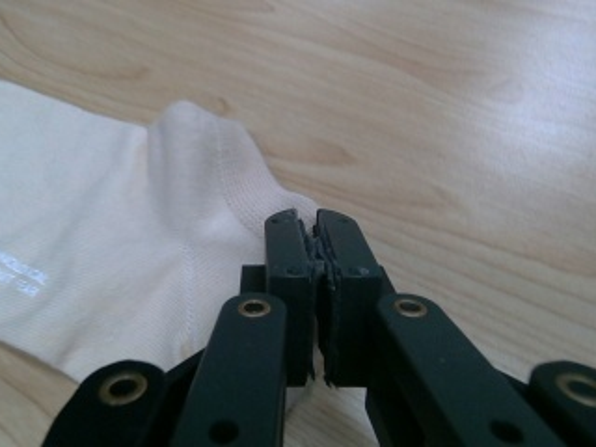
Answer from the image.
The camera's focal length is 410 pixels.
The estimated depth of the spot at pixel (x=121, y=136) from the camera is 15 centimetres.
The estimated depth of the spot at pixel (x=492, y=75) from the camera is 16 centimetres.
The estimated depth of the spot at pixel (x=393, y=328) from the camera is 7 centimetres.
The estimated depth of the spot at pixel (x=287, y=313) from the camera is 7 centimetres.
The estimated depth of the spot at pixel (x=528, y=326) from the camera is 11 centimetres.
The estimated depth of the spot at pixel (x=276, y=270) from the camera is 7 centimetres.
